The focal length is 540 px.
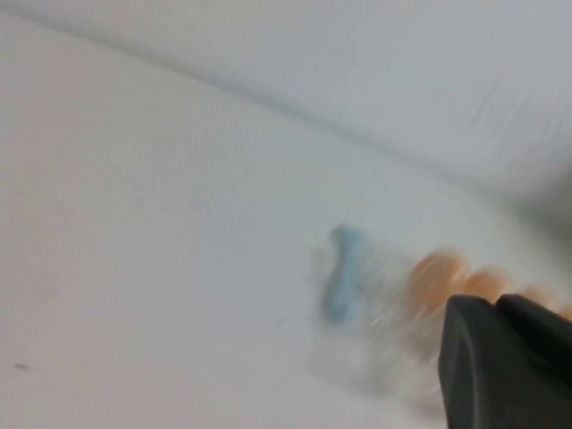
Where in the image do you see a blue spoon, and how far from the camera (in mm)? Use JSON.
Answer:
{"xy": [344, 273], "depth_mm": 464}

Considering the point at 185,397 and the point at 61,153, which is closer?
the point at 185,397

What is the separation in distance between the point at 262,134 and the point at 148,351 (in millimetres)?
406

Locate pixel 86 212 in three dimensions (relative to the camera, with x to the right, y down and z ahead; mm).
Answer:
(-150, -6, 408)

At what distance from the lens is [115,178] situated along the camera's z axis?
1.517 ft

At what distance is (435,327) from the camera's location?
17.42 inches

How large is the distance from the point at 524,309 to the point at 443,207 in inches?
23.50

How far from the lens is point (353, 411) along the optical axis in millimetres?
337

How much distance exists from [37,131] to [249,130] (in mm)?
255

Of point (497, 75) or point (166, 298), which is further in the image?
point (497, 75)

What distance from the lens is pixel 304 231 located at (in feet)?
1.642

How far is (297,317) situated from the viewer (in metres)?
0.392

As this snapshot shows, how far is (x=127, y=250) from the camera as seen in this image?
1.264 feet

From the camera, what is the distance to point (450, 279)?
18.17 inches

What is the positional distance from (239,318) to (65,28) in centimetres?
53.7

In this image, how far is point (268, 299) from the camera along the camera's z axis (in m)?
0.397

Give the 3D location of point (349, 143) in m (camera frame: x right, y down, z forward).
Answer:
(0.089, -0.110, 0.782)
